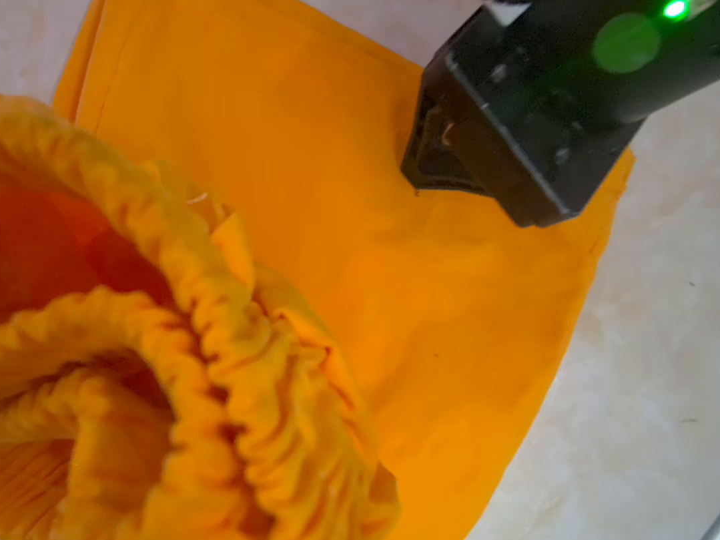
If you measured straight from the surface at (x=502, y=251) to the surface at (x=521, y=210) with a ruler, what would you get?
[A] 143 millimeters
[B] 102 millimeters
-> B
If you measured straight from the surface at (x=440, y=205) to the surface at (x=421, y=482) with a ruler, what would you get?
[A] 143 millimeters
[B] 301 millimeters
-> A
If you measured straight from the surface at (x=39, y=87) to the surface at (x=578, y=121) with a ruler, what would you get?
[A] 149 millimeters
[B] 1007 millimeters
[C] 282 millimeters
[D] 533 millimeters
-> C
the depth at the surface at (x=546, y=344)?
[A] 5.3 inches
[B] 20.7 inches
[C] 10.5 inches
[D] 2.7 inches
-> C
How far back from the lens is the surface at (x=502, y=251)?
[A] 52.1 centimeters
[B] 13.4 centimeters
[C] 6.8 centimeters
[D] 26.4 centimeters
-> D
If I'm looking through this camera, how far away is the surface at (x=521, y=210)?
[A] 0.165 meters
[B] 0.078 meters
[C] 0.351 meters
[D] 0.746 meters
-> A
